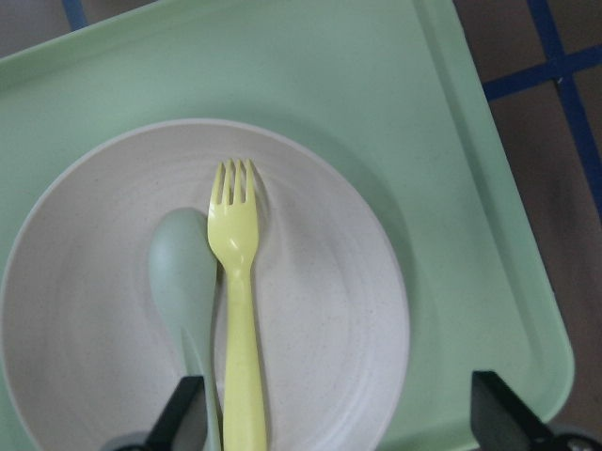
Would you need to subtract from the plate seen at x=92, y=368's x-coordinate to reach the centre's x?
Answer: no
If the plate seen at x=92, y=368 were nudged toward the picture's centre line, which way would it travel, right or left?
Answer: right
